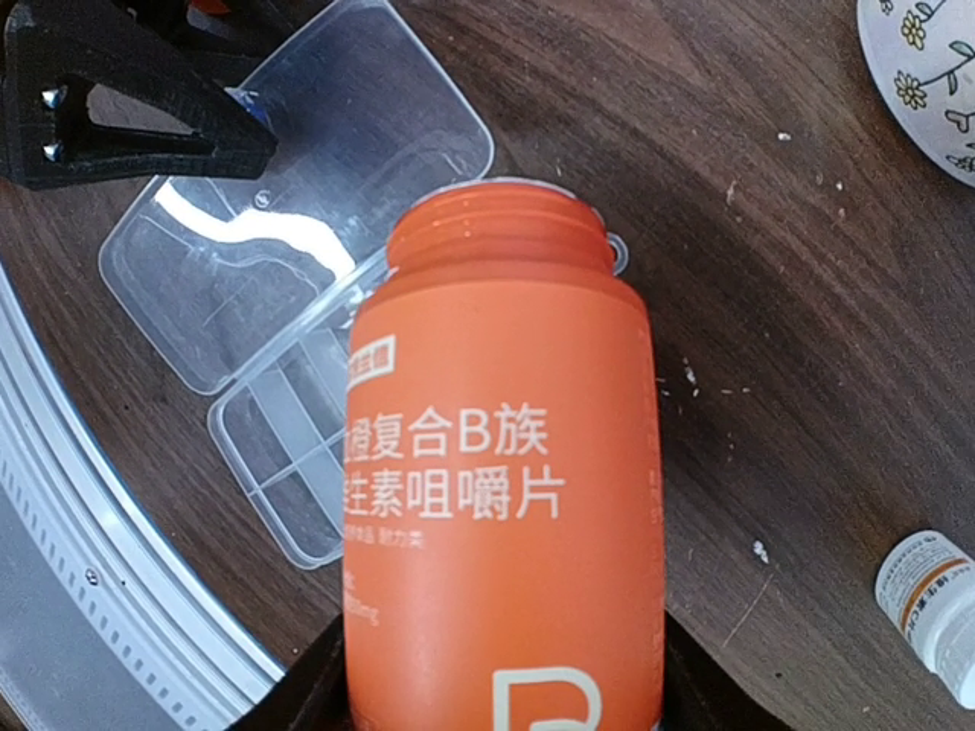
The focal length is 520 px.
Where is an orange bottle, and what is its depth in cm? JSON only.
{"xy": [506, 501], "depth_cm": 5.9}
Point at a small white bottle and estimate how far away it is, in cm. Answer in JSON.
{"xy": [916, 593], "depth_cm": 10.6}
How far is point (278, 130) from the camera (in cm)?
15.5
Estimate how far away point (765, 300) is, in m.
0.131
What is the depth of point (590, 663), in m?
0.055
